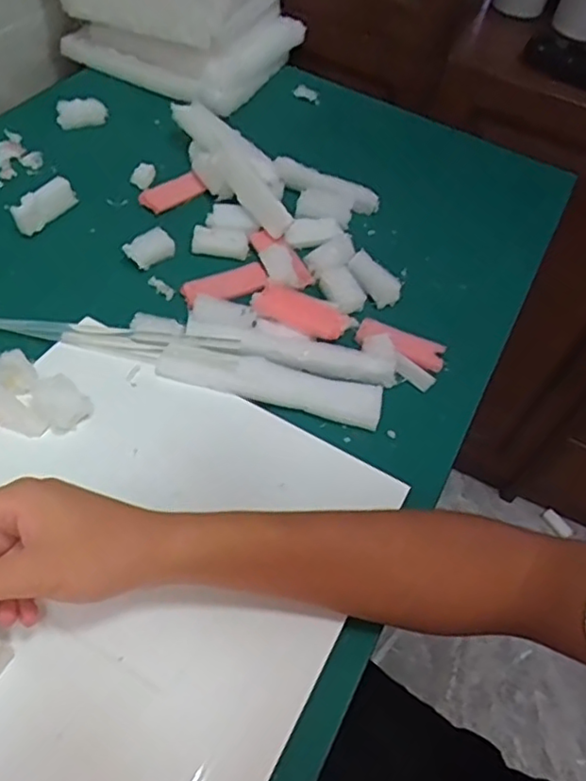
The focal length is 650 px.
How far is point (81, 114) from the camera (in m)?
0.725
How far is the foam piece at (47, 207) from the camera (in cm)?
62.3
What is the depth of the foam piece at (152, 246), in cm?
60.3
